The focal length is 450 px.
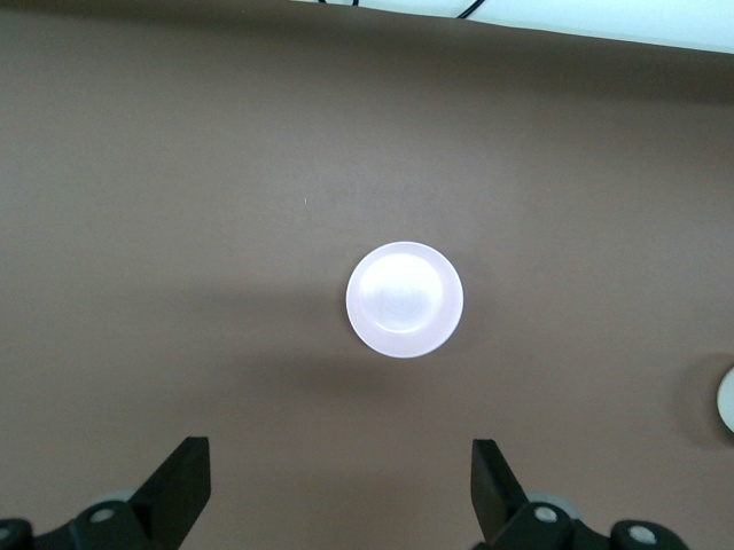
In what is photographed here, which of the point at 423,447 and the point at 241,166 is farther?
the point at 423,447

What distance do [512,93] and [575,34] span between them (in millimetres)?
94

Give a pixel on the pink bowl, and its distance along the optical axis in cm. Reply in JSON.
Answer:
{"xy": [406, 300], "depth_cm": 49.5}

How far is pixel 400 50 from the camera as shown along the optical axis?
0.47 meters

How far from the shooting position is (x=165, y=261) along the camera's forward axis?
481 mm

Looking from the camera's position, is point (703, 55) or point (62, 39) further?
point (703, 55)

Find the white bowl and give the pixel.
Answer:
(727, 399)

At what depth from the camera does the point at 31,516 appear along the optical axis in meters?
0.49

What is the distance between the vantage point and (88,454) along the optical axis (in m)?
0.49

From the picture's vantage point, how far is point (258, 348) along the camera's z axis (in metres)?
0.49

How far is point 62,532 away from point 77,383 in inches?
18.11

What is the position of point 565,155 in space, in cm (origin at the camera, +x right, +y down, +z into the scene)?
(21.8, -13.9, 49.2)

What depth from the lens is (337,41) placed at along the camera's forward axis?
1.546 feet

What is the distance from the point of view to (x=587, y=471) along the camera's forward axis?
1.715 ft

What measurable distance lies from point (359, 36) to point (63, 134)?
33.0 cm

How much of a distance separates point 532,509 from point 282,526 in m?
0.48

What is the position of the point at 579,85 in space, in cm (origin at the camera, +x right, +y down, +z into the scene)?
(23.1, -21.5, 48.7)

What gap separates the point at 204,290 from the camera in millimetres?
485
